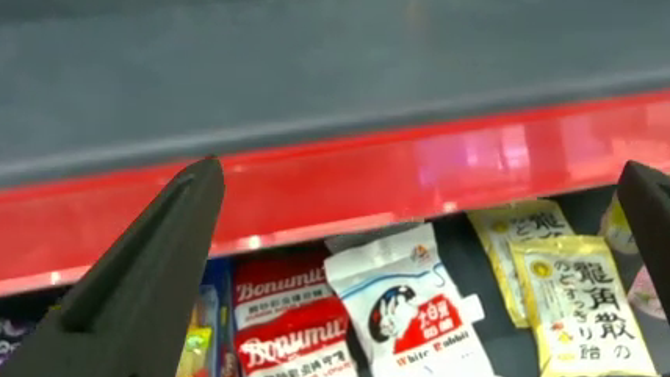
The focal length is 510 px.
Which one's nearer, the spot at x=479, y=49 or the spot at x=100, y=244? spot at x=100, y=244
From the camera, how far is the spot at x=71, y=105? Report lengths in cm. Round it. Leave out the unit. 25
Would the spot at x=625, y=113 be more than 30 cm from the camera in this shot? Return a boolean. false
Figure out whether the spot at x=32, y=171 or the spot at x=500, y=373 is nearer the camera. spot at x=32, y=171
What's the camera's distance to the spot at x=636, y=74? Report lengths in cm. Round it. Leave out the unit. 23
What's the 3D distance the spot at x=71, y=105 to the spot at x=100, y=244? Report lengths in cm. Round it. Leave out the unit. 7
